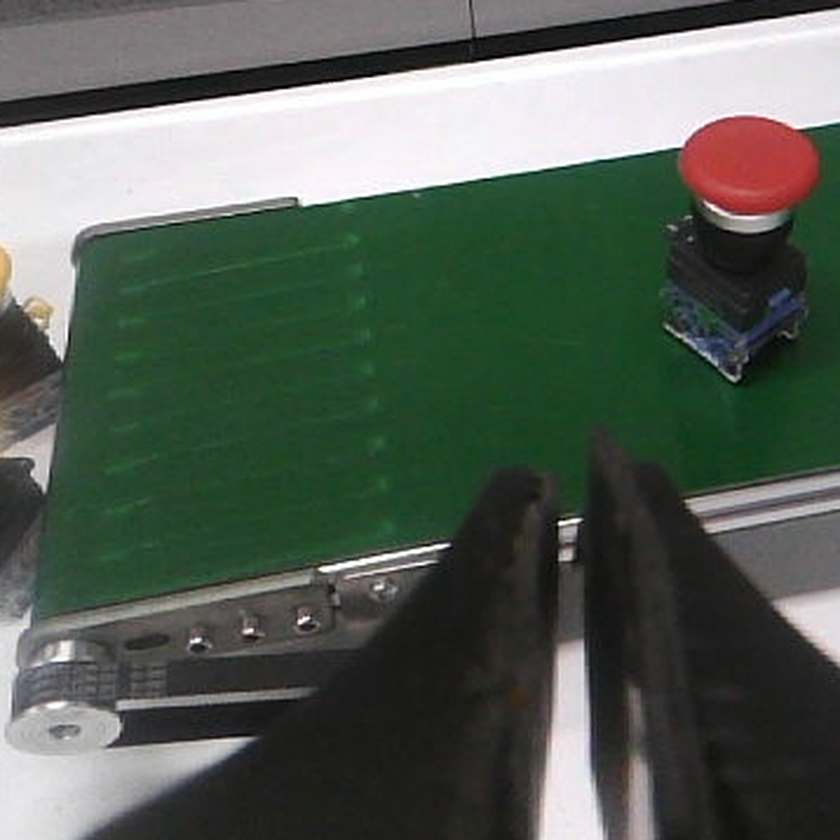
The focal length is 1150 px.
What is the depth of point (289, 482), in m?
0.337
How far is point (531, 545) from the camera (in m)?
0.100
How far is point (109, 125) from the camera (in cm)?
56.1
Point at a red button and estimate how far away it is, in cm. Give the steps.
Position in the image: (749, 165)
Endpoints: (679, 165), (817, 165)
Size in the image = 817 - 679 = 138 px
Real size: about 3.7 cm
Depth = focal length * real size / size in the image = 1150 * 3.7 / 138 = 30.8 cm
